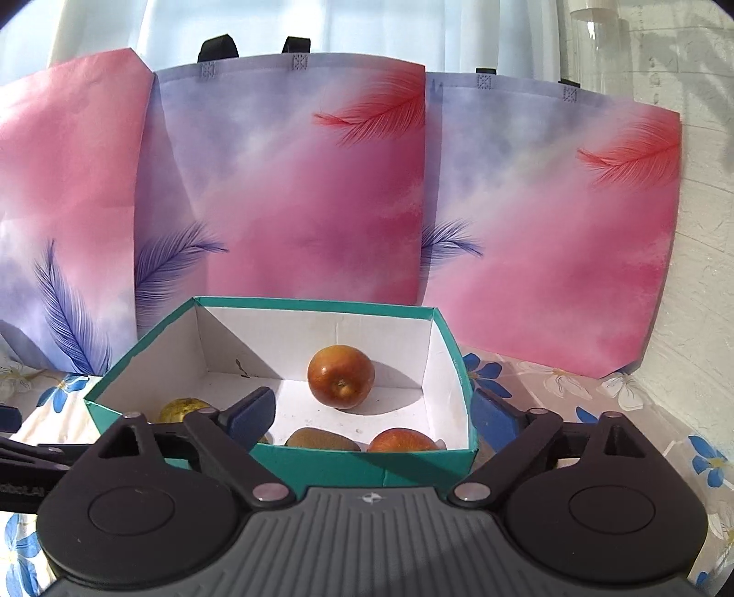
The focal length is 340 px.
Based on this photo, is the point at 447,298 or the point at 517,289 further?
the point at 447,298

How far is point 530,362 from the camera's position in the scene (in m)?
0.46

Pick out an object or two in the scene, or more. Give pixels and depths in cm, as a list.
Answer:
- teal box (321, 469): 18.1 cm

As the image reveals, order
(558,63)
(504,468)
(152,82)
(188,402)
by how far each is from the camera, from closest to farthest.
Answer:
(504,468) < (188,402) < (152,82) < (558,63)

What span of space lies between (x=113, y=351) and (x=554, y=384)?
0.60 m

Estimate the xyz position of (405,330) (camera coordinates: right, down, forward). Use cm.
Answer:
(3.8, 2.2, 36.7)

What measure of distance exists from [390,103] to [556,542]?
1.498 ft

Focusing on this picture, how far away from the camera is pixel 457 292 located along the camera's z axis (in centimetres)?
48.9

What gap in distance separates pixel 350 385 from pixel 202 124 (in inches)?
14.13

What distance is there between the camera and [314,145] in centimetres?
38.5

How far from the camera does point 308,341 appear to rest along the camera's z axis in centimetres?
38.0

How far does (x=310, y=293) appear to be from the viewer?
1.518 ft

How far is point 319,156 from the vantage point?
393 mm

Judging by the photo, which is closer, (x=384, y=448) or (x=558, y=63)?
(x=384, y=448)

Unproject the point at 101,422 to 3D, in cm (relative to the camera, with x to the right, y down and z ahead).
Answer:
(-20.0, 8.3, 18.5)

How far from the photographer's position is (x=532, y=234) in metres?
0.42

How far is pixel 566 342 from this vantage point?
0.42 metres

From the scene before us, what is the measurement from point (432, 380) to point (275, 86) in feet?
1.29
